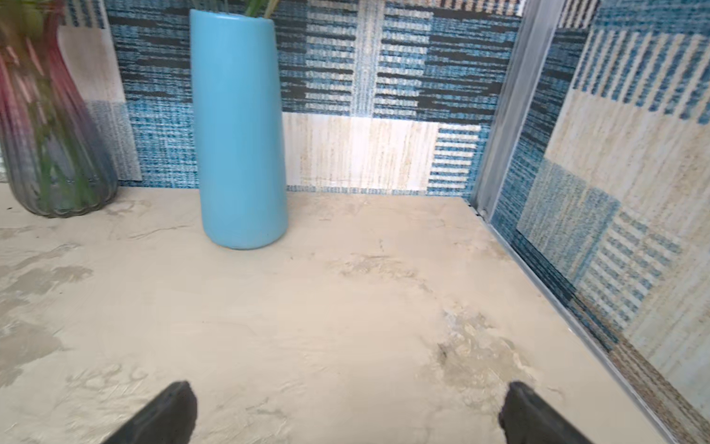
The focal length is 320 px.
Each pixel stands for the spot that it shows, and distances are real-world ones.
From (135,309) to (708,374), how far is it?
485 mm

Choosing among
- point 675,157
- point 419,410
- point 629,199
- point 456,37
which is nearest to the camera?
point 419,410

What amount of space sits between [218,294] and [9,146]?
0.289 meters

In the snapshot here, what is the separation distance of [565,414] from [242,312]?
0.272 meters

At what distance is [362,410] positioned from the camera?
0.229 meters

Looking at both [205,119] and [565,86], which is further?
[565,86]

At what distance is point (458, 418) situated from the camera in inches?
9.16

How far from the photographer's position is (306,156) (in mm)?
516

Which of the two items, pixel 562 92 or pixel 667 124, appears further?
pixel 562 92

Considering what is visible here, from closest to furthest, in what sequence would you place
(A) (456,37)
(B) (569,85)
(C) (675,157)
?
(C) (675,157)
(B) (569,85)
(A) (456,37)

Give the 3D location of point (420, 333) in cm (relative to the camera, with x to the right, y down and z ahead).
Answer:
(5.9, 9.5, 29.2)

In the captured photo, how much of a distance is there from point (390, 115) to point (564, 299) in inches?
13.27

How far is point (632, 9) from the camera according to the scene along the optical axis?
334 mm

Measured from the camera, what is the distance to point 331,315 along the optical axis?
11.78 inches

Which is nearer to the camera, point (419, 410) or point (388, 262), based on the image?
point (419, 410)

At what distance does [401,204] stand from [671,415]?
0.351 metres

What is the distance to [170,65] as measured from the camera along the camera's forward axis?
43.4 centimetres

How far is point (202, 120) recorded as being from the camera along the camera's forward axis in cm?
30.2

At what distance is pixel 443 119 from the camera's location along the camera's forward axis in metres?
0.515

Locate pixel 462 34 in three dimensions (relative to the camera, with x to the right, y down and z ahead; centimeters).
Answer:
(15.3, -25.1, 46.1)

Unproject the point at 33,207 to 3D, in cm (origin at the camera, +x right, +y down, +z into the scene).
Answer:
(-37.9, -1.6, 36.7)

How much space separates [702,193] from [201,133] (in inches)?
17.57

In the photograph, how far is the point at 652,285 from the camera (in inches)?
12.27
